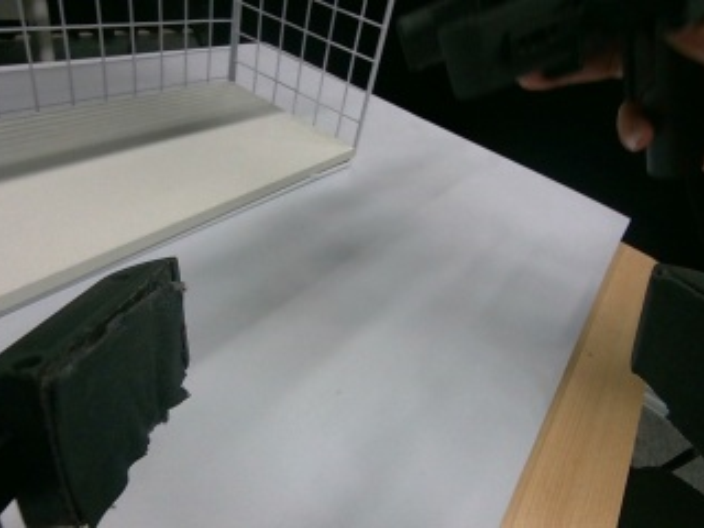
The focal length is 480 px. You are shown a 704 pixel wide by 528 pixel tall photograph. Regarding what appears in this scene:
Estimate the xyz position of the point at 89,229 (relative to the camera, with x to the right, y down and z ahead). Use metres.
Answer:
(-0.142, -0.018, 0.262)

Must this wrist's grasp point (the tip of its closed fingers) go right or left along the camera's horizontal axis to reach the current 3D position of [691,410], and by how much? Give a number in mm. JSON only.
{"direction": "right", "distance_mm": 42}

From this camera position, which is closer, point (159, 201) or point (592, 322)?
point (159, 201)

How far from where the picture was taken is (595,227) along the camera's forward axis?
443 millimetres

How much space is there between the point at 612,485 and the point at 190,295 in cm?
25.0

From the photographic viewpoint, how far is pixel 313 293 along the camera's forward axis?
0.28 m

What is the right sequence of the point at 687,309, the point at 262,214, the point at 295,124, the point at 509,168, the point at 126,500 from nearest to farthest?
the point at 687,309
the point at 126,500
the point at 262,214
the point at 295,124
the point at 509,168

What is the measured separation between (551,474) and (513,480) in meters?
0.04

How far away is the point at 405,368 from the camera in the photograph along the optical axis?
0.26 metres

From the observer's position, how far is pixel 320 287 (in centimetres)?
29.0

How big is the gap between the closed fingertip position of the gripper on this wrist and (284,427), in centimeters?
12.7

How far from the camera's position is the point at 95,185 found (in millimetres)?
292

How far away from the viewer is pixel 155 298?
0.07 m

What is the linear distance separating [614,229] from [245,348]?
1.232 feet

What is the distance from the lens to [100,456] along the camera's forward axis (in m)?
0.06

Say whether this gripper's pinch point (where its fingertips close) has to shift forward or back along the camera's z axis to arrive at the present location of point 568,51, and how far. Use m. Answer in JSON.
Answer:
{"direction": "forward", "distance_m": 0.052}

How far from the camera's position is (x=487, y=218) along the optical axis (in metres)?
0.41

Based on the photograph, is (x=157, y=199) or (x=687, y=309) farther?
(x=157, y=199)

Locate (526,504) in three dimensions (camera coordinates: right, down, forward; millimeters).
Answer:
(86, 118, 231)

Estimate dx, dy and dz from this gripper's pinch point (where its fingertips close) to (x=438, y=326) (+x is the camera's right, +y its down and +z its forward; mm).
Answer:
(40, 30, 174)

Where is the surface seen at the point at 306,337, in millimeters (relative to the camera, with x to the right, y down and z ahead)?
(-24, 39, 257)

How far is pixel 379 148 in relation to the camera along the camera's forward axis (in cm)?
46.4

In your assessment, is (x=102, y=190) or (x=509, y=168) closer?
(x=102, y=190)

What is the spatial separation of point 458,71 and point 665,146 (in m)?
0.14

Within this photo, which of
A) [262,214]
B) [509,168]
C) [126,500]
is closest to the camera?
[126,500]

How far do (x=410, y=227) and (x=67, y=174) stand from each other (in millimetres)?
230

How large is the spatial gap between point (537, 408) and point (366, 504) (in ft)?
0.38
